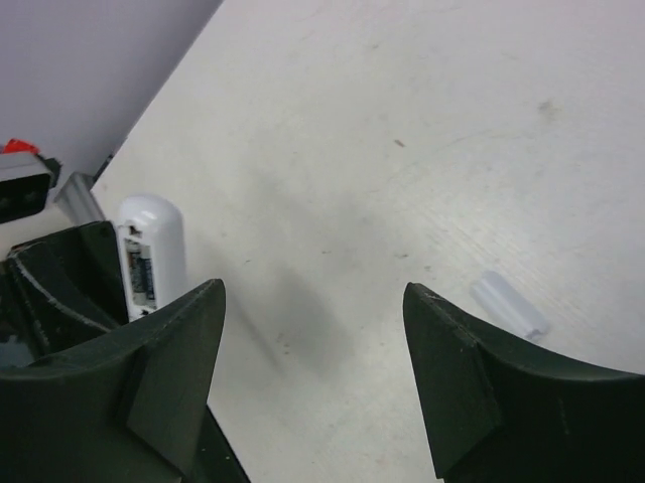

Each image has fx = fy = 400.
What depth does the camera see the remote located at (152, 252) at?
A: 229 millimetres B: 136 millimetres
A
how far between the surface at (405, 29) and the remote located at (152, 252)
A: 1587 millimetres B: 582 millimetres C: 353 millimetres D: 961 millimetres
C
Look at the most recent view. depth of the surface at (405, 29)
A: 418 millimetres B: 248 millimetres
A
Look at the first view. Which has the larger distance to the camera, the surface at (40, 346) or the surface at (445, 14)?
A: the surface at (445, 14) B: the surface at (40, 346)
A
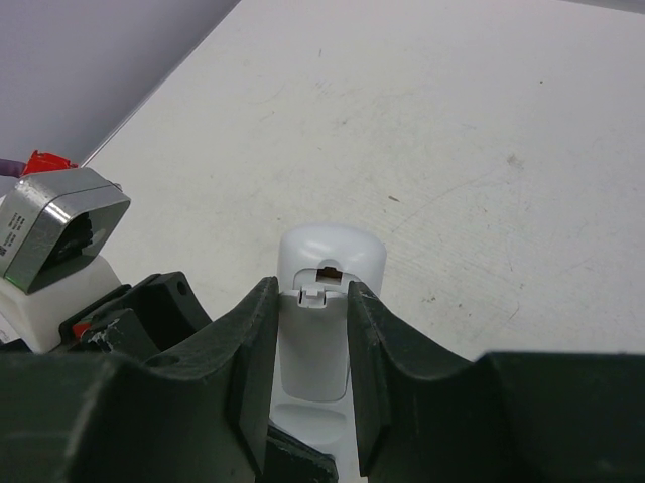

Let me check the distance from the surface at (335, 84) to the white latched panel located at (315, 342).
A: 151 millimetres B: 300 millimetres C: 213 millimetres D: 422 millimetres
D
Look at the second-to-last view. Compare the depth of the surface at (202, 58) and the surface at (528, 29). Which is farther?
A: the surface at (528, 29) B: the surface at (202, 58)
B
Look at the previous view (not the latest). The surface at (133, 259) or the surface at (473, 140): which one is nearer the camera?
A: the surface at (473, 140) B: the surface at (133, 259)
B
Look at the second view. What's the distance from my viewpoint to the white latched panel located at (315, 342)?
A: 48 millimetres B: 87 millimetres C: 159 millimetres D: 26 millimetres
C
